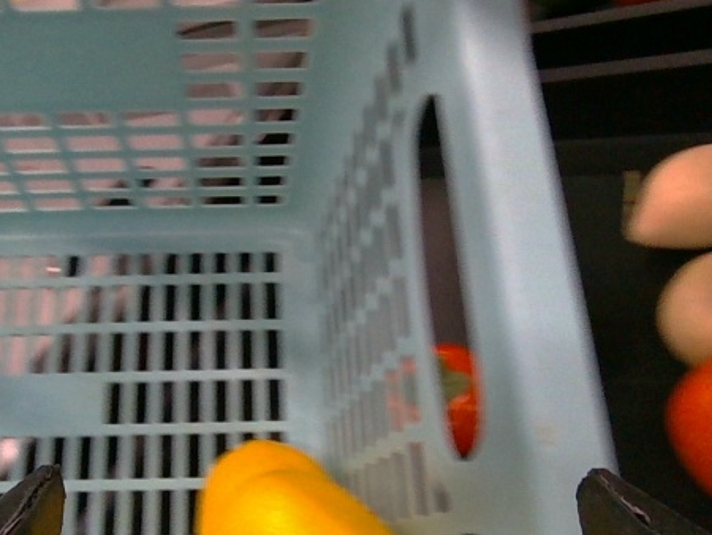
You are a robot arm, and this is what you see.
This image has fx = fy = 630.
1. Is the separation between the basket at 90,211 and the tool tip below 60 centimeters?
yes
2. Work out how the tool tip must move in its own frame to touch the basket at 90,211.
left 10.2 centimeters; down 3.5 centimeters; forward 25.3 centimeters
